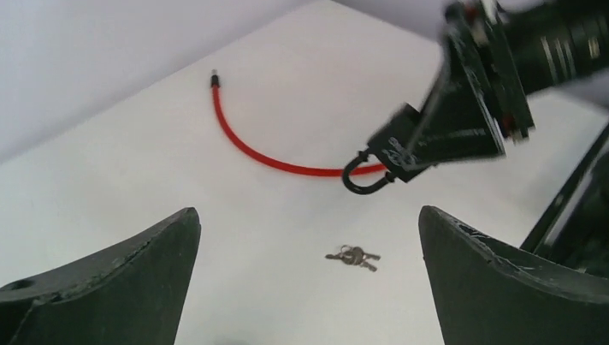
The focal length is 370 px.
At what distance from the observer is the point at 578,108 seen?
624 millimetres

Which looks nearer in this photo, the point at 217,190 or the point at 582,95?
the point at 217,190

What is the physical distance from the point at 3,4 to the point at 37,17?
4.0 centimetres

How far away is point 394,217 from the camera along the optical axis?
51.1 centimetres

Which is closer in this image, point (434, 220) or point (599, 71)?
point (434, 220)

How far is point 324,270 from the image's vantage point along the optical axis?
470mm

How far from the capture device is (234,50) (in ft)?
2.664

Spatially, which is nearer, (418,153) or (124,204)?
(418,153)

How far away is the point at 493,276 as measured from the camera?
8.7 centimetres

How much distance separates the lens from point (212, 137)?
64.0 centimetres

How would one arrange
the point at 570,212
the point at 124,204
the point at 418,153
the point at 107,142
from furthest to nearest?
the point at 107,142
the point at 124,204
the point at 570,212
the point at 418,153

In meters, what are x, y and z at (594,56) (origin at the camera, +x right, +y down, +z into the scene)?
(0.171, -0.069, 0.210)

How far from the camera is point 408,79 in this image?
70.6 centimetres

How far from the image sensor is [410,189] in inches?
21.27

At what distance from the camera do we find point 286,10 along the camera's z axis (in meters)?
0.913

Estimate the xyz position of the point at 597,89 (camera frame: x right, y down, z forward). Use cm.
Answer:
(54.1, -15.3, 65.6)

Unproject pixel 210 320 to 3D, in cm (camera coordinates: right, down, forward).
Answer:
(-11.1, 17.6, 44.0)

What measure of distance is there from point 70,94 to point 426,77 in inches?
25.81

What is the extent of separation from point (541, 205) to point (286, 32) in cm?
62.6

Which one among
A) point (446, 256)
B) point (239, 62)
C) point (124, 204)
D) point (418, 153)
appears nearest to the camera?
point (446, 256)

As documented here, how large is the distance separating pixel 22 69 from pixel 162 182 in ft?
0.943

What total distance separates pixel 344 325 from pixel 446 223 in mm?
346

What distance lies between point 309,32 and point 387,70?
22.3cm
